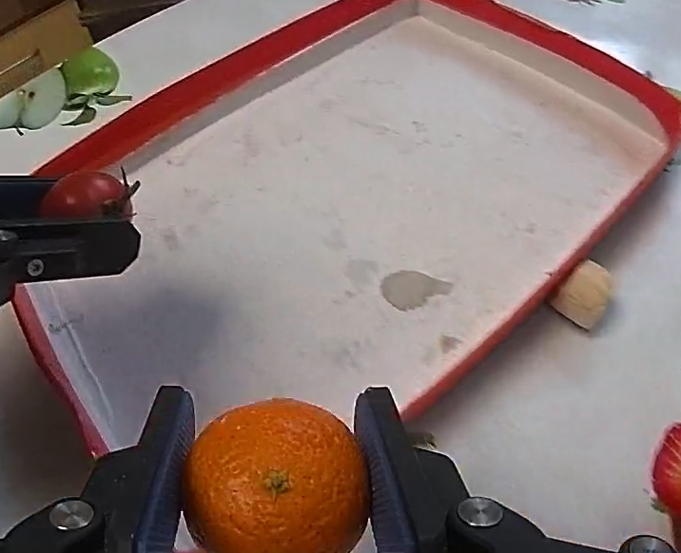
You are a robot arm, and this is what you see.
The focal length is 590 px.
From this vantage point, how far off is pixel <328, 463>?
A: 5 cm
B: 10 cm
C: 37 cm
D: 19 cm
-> B
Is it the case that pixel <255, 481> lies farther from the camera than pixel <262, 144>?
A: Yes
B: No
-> B
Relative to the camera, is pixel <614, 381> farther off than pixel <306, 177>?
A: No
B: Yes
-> A
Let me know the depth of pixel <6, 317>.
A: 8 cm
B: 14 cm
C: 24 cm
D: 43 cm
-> C
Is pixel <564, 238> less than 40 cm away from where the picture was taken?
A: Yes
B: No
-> A
